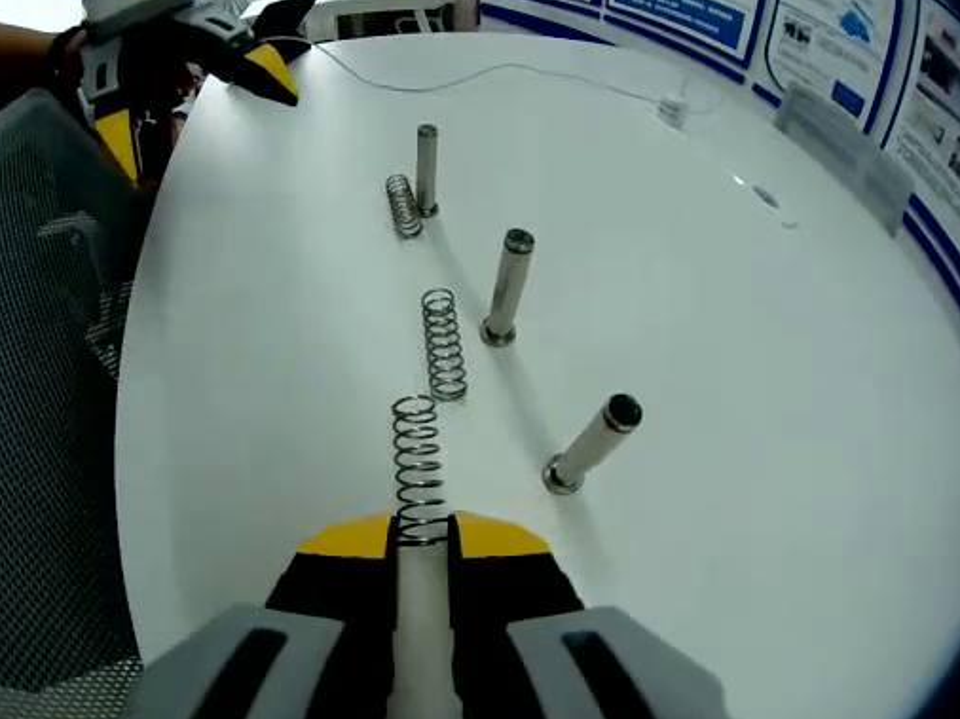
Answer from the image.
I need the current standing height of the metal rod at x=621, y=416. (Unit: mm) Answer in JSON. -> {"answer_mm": 58}
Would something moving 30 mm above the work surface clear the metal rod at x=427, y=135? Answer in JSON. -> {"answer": false}
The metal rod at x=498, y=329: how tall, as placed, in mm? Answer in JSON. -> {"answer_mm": 59}
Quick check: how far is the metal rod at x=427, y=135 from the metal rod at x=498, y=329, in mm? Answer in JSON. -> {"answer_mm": 112}
